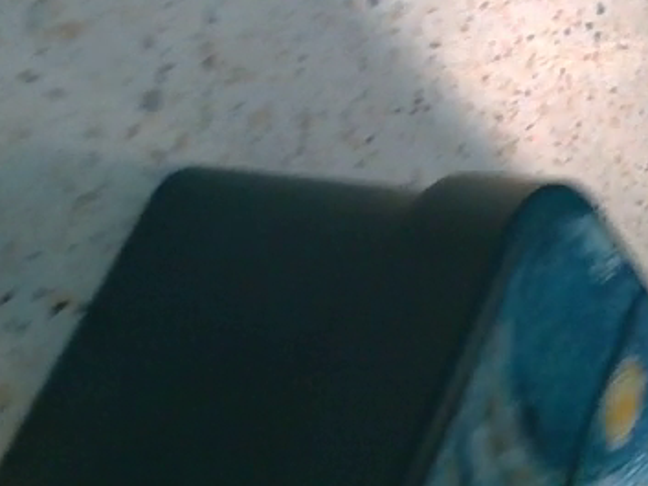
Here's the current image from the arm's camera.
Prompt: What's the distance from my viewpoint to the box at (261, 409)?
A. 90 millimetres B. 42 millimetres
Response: A.

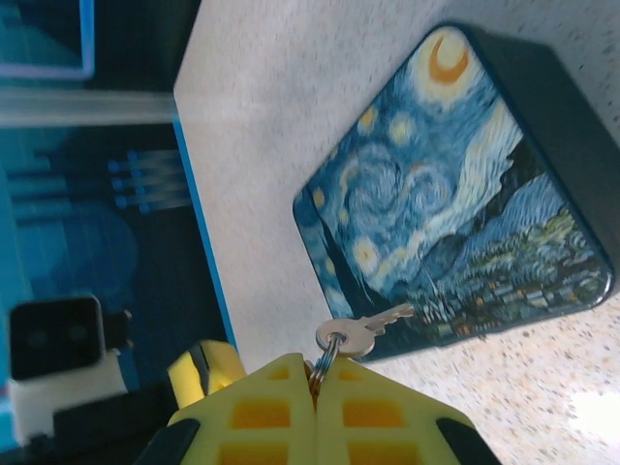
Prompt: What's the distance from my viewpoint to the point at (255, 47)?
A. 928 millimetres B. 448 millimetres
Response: B.

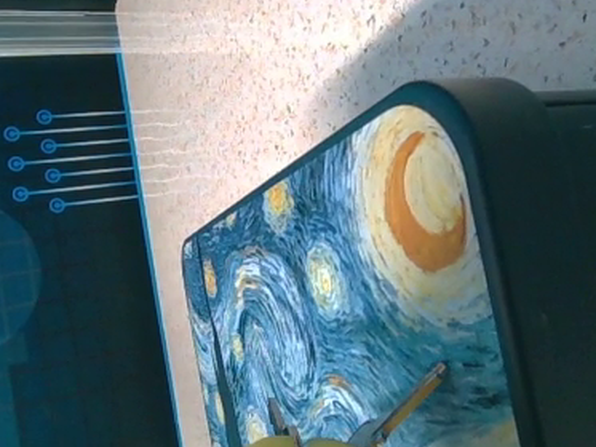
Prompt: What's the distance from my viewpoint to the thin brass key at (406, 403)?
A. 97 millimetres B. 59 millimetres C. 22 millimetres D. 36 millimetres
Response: A.

